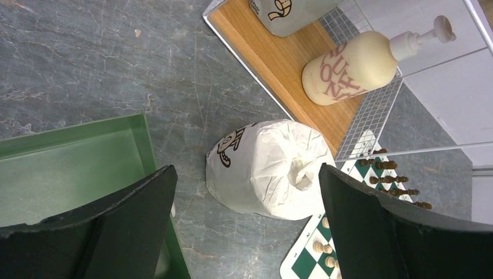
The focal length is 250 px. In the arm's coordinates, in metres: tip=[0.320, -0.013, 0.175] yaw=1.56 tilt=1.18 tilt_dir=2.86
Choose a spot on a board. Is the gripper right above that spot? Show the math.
Board: at (303, 265)
Spot straight below the gripper: (171, 183)
Gap right in the image ≈ 0.201 m
Gap up in the image ≈ -0.115 m
Image right, in the arm's axes = (cos(yaw), sin(yaw)) = (cos(1.56), sin(1.56)) = (0.011, 1.000)
Image up, in the arm's axes = (-sin(yaw), cos(yaw)) = (-1.000, 0.011)
Move = gap right * image right + gap up * image up = 0.201 * (0.011, 1.000) + (-0.115) * (-1.000, 0.011) = (0.117, 0.200) m
Target = tip + move = (0.320, -0.013) + (0.117, 0.200) = (0.437, 0.187) m
Distance to move = sqrt(0.117^2 + 0.200^2) = 0.232 m
Lined up (within 0.02 m)? 0.232 >= 0.02, so no
